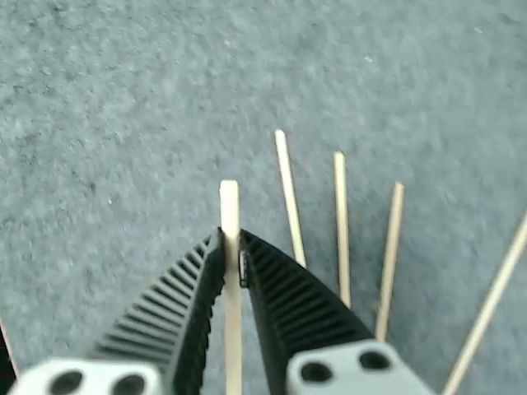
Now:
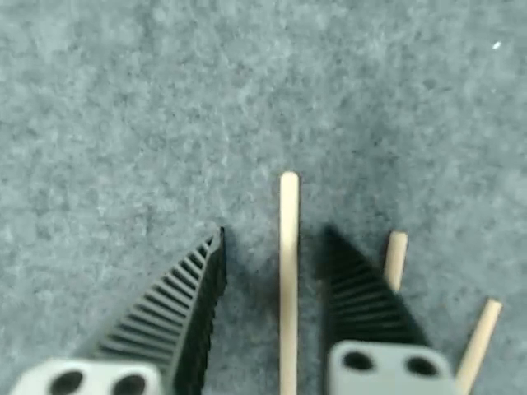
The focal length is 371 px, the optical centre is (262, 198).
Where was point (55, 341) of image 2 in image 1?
[186, 230]
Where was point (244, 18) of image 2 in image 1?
[255, 73]
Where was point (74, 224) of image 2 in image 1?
[191, 172]
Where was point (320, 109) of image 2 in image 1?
[294, 106]
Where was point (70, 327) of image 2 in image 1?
[192, 223]
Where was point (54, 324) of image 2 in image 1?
[185, 222]
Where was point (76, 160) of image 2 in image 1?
[190, 143]
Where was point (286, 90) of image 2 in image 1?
[278, 101]
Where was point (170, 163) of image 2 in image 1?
[230, 139]
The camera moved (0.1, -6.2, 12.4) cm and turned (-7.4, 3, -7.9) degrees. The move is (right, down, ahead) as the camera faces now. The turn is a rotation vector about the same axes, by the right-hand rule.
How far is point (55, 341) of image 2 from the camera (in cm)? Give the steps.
Match in image 1: (186, 230)
Lens distortion: small
Without the rotation = (186, 230) rotated by (7.4, -3, 7.9) degrees = (165, 170)
Parallax in y = 170 − 341 = -171 px
Pixels from centre = 170 − 198 = -28 px
Depth = (focal length × move down − pixels from centre × move ahead) ÷ parallax = (371 × (-6.2) − (-28) × 12.4) ÷ (-171) = (-2300.2 − (-347.2)) ÷ (-171) = -1953 ÷ (-171) = 11.4 cm
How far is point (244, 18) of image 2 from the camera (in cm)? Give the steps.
Match in image 1: (255, 73)
Lens distortion: small
Without the rotation = (255, 73) rotated by (7.4, -3, 7.9) degrees = (256, 16)
Parallax in x = 256 − 244 = 12 px
Pixels from centre = 256 − 262 = -6 px
Depth = (focal length × move right − pixels from centre × move ahead) ÷ parallax = (371 × 0.1 − (-6) × 12.4) ÷ 12 = (37.1 − (-74.4)) ÷ 12 = 111.5 ÷ 12 = 9.3 cm
